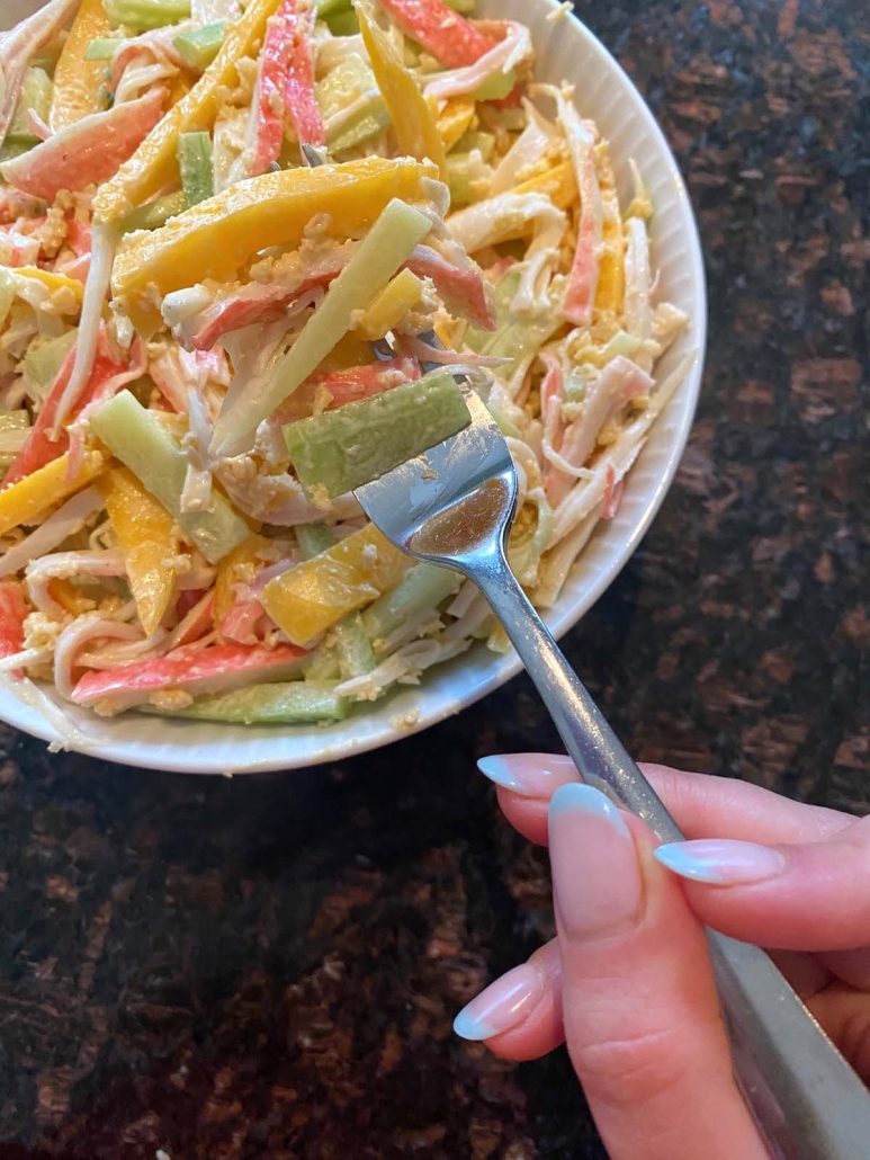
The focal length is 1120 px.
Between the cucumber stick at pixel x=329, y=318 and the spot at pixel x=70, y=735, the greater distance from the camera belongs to the spot at pixel x=70, y=735.
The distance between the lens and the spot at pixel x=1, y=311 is 24.8 cm.
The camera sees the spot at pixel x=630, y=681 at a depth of 28.4 cm.
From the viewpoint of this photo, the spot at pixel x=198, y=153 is 24.8 cm away.
